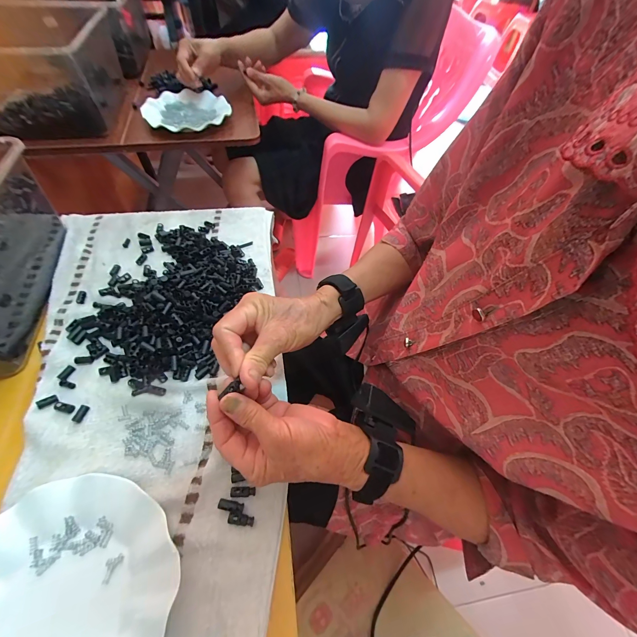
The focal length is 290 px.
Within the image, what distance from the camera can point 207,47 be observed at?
2.088 feet

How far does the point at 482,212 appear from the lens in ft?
0.809

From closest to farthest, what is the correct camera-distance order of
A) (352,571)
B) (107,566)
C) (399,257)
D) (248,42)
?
(107,566) → (399,257) → (352,571) → (248,42)

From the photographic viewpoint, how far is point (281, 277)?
108.5 cm

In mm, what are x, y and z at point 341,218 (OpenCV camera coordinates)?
(93, -409, 1169)

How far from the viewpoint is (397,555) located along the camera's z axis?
0.477 m

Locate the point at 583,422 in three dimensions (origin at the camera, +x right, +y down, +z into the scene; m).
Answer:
(0.167, 0.066, 0.180)

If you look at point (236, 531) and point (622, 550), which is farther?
point (236, 531)

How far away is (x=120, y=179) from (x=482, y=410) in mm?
1318

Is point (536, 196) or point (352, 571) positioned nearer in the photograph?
point (536, 196)

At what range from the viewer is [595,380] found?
16.6 cm

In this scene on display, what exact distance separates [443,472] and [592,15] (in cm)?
33.7

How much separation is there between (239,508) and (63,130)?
0.770m

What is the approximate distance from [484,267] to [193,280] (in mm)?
345

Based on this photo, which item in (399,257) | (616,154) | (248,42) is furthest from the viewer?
(248,42)

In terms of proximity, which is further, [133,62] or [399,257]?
[133,62]

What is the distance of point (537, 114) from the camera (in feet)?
0.640

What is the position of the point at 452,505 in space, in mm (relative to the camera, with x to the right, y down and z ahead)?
(123, 172, 263)

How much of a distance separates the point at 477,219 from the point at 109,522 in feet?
1.416

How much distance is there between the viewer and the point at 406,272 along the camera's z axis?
0.372m

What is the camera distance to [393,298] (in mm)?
401

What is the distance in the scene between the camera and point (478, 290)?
0.223 m

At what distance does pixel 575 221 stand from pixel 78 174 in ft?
4.259
